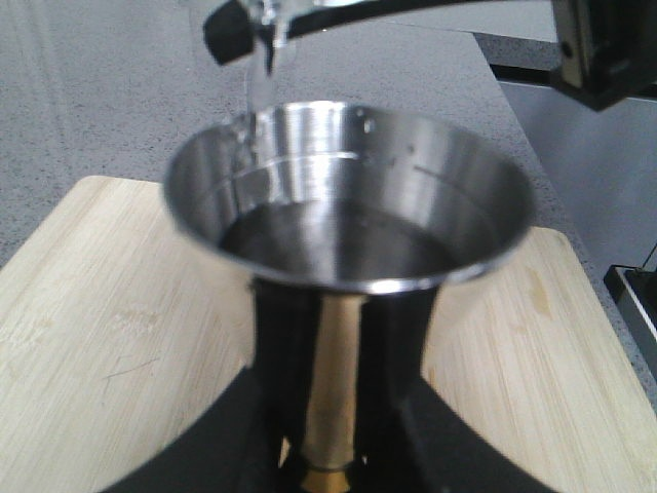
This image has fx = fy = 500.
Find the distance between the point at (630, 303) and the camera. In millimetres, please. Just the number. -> 411
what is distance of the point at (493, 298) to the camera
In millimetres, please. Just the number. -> 242
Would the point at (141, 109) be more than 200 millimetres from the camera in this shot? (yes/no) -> Yes.
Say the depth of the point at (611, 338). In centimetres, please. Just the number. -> 22.9
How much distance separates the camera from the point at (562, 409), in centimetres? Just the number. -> 19.7
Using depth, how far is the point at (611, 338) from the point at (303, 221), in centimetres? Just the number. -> 17.8
